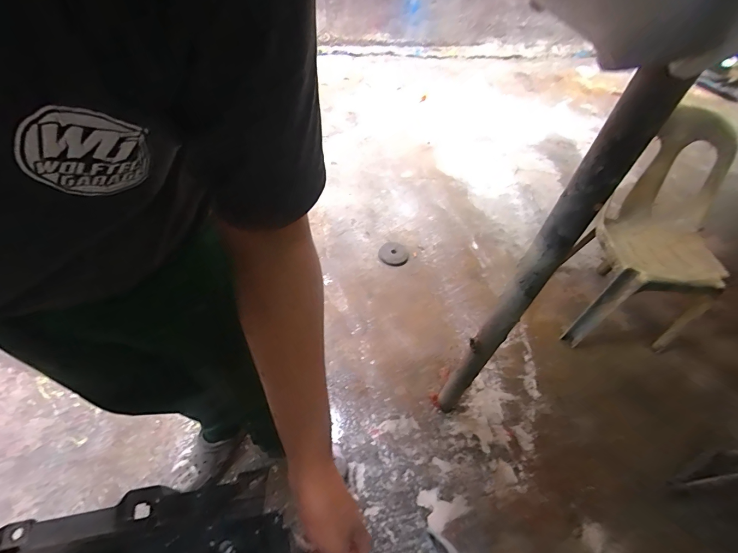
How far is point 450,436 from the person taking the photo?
118.1 centimetres

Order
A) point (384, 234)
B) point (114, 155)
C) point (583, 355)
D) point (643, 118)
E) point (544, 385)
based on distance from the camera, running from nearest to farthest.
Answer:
1. point (114, 155)
2. point (643, 118)
3. point (544, 385)
4. point (583, 355)
5. point (384, 234)

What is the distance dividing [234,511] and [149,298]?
0.294 meters

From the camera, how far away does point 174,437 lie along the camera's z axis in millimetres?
1129

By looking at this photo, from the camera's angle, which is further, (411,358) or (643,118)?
(411,358)

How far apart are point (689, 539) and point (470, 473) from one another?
591mm

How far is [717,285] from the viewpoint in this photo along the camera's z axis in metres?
1.061

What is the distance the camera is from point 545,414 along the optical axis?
1230 millimetres

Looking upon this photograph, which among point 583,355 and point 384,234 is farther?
point 384,234

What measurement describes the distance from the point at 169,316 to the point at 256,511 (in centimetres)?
28.7

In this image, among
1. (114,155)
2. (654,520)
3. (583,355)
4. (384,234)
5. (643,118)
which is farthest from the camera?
(384,234)

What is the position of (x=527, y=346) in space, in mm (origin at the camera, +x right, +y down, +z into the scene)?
(633, 279, 1429)

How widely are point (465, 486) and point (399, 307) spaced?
0.694 m

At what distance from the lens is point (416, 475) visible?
110.5cm

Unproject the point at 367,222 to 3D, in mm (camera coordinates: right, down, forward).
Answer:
(-7, -282, 1870)

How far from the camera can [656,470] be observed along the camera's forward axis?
109.3 cm

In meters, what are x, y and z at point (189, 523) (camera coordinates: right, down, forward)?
(-0.209, 0.287, 0.415)

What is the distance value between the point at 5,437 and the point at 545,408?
1.739 metres

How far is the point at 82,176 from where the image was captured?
23.5cm

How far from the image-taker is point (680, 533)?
3.262ft

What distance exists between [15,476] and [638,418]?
6.651ft

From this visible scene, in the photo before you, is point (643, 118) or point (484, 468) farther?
point (484, 468)

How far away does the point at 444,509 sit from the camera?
3.453 feet
